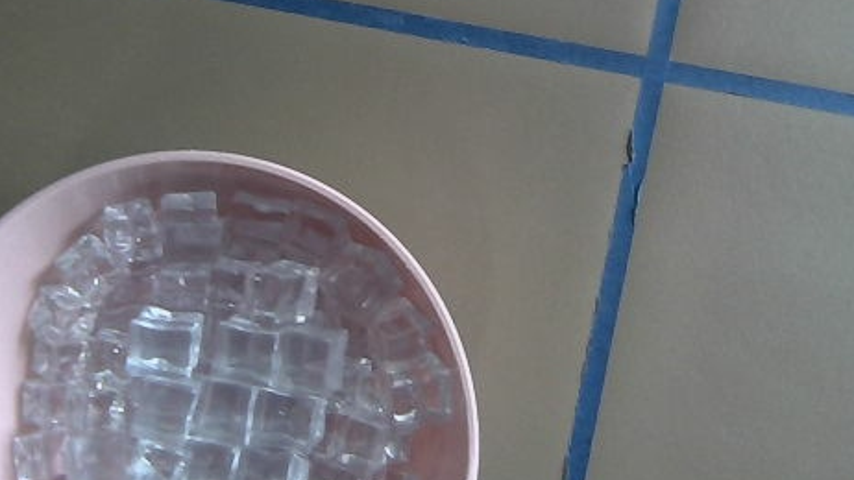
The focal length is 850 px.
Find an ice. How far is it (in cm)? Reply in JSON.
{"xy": [163, 338], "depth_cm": 33.0}
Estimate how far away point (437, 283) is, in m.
0.391
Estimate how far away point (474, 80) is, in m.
0.392
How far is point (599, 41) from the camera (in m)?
0.390
